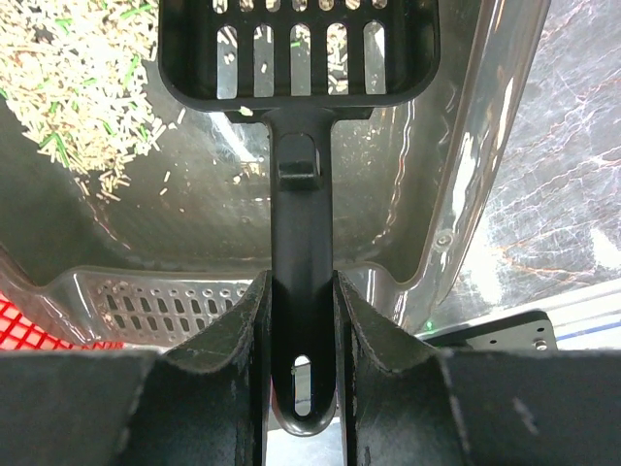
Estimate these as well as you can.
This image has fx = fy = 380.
<question>How far does the point at <16, 220> lie from the point of view of this shot? Give it in mm. Roughly is fine.</question>
<answer>204 millimetres</answer>
<question>the point at <306, 392> or the point at <122, 182> nearer to camera</question>
<answer>The point at <306, 392></answer>
<question>How do the point at <575, 302> and the point at <193, 406> compare, which is closer to the camera?</question>
<answer>The point at <193, 406></answer>
